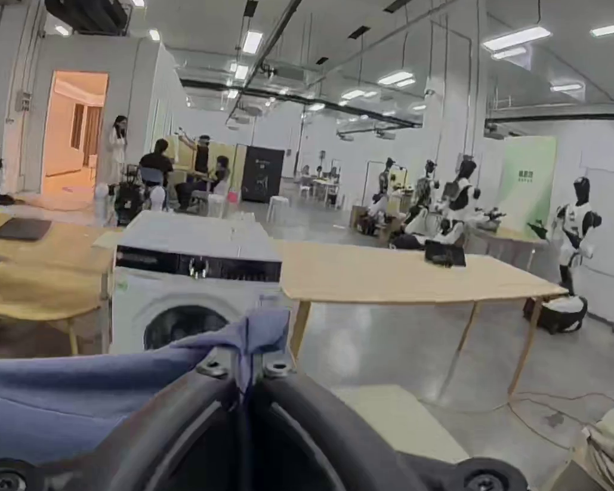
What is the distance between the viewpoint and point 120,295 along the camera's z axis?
1035 mm

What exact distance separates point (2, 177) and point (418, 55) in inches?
316.50

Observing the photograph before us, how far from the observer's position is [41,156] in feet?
15.121

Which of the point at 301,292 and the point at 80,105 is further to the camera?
the point at 80,105

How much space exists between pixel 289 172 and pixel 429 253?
6.309m

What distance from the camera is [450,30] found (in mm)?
5447

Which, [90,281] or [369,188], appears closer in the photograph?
[90,281]

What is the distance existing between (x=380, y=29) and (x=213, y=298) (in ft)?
30.096

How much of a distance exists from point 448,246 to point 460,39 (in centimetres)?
574.0

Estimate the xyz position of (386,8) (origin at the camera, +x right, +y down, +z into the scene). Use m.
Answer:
(2.109, -5.400, 6.551)

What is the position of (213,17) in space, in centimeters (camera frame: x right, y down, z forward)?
(-209.5, -549.5, 670.6)

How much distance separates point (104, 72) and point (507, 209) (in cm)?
689.8

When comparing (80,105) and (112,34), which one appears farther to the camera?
(80,105)

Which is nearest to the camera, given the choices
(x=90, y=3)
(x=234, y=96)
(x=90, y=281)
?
(x=90, y=281)

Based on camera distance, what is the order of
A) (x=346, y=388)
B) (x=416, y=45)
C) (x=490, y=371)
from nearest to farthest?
(x=346, y=388) → (x=490, y=371) → (x=416, y=45)

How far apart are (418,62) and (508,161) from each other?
12.243ft

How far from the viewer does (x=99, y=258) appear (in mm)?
1097

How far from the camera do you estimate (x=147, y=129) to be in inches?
202.69

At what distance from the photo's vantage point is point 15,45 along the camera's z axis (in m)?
3.359

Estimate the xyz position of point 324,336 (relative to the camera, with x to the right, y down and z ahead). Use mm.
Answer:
(143, 684, 2531)

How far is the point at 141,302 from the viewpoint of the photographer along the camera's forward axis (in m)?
1.065

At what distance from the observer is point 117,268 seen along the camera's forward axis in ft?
3.311

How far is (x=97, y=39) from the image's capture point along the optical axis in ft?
14.415
